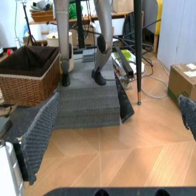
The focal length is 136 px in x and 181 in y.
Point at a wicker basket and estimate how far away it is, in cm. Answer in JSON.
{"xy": [29, 73], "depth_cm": 90.6}
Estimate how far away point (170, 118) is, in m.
1.016
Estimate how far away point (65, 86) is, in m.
1.231
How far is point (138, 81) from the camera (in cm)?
107.4
